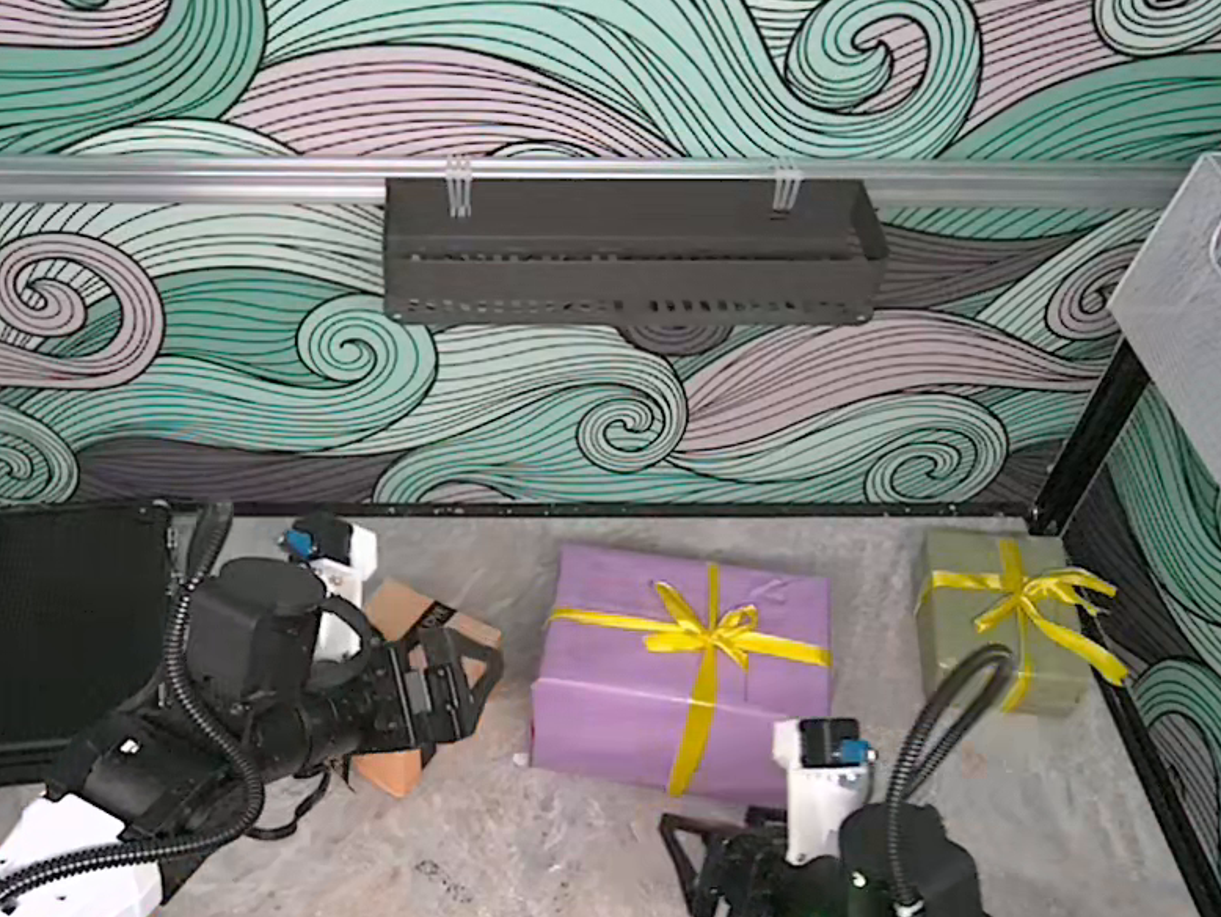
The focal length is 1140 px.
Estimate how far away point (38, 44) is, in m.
0.898
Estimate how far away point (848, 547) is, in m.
1.211
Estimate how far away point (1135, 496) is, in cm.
113.7
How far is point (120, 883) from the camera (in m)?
0.507
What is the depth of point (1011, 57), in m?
0.917
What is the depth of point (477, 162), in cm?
97.3
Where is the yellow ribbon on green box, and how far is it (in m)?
(1033, 602), 1.062 m
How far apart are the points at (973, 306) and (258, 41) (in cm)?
69.9
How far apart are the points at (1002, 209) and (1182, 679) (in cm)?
46.7
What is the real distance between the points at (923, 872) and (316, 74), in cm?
75.3
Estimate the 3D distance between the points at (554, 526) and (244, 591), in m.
0.686
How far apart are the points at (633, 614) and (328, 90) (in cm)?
50.6
